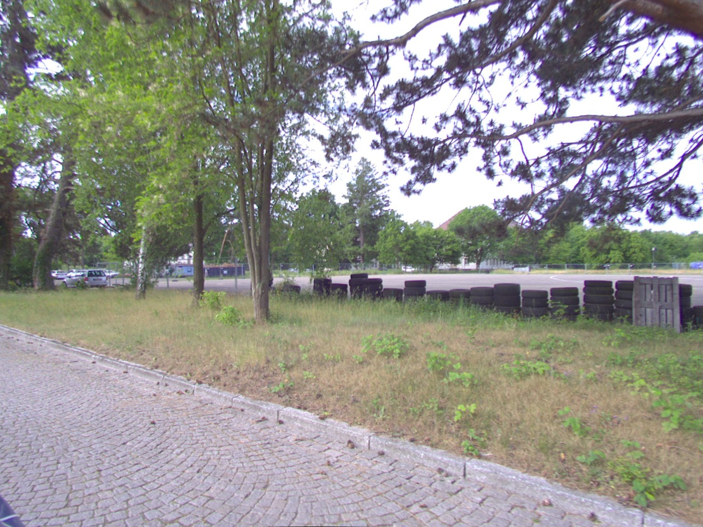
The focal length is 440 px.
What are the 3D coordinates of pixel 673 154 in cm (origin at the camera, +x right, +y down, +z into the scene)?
(670, -221, 968)

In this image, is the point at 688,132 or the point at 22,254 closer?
the point at 688,132

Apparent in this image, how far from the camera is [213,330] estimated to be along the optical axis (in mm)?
8477

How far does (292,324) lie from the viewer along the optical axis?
915 centimetres

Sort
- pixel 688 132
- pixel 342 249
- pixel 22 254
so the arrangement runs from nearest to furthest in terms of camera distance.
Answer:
pixel 688 132
pixel 342 249
pixel 22 254

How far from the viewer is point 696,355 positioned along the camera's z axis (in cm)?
624

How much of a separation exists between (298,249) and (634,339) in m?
8.65

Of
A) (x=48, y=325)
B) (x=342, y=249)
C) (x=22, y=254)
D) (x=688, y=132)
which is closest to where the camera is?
(x=688, y=132)

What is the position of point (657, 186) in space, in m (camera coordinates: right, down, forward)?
(5.90, -1.44, 8.94)

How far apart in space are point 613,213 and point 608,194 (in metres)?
2.04

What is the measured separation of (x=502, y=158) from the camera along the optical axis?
9.10 metres

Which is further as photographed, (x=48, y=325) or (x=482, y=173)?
(x=48, y=325)

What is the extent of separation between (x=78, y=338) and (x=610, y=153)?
1051 cm

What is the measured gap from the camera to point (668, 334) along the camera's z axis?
26.1 ft

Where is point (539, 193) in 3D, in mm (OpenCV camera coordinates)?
(3518, -1291, 8534)

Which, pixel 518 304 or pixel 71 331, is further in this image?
pixel 518 304

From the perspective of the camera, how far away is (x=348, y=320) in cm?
956

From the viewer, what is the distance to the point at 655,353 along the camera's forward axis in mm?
6219

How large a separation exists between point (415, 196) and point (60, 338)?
8348 millimetres

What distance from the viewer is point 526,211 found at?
9057 mm

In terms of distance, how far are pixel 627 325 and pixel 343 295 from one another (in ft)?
24.1

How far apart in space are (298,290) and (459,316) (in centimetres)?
550

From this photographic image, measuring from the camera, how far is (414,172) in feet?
31.3
